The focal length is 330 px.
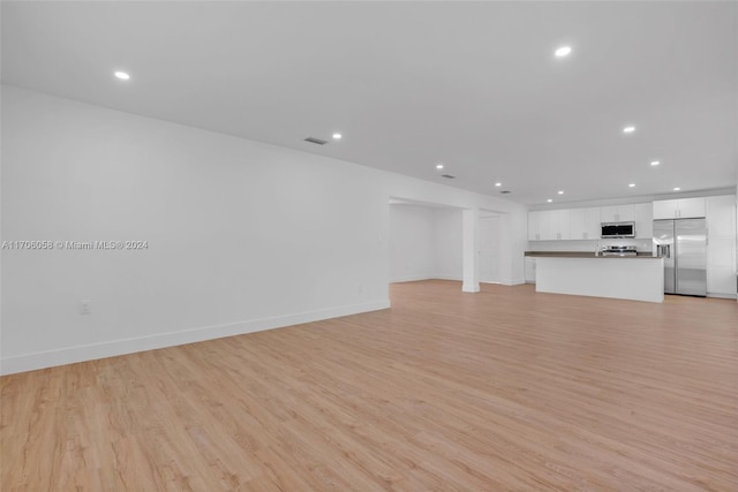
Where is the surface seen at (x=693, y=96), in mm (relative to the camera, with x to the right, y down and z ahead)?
(3176, -1467, 3223)

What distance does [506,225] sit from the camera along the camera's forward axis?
10.4 meters

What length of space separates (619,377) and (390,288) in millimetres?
6627

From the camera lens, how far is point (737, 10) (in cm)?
205

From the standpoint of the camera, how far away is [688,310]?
6148 millimetres

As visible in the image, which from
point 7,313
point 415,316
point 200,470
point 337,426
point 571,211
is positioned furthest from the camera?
point 571,211

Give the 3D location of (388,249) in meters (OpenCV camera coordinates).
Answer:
(0.38, 0.07, 6.52)

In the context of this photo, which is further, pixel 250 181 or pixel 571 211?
pixel 571 211

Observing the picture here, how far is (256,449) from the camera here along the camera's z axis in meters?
1.91

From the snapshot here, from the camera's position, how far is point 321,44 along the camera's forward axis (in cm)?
244

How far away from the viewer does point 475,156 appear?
5.34 m

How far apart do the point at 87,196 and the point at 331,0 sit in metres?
3.30

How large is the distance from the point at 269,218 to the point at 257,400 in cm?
287

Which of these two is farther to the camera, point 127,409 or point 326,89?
point 326,89

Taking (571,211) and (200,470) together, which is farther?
(571,211)

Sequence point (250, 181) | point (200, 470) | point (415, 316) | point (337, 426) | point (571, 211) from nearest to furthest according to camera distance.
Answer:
point (200, 470) < point (337, 426) < point (250, 181) < point (415, 316) < point (571, 211)

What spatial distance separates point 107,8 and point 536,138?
4613 millimetres

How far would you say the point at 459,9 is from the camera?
2.07 metres

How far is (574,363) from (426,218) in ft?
29.6

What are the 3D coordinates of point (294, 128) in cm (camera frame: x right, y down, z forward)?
(-95, -150, 420)

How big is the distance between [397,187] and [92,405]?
18.2 feet

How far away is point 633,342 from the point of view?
159 inches

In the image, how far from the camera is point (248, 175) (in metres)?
4.65
